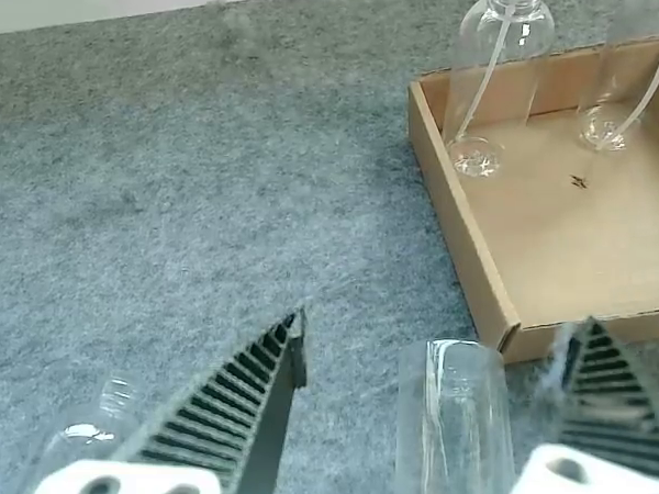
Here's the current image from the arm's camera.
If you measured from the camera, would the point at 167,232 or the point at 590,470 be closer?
The point at 590,470.
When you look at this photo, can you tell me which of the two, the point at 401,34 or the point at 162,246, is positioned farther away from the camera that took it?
The point at 401,34.
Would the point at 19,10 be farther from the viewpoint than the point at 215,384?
Yes.
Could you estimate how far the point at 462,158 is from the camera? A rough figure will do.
286 millimeters.
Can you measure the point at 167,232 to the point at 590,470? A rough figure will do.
238 millimeters.
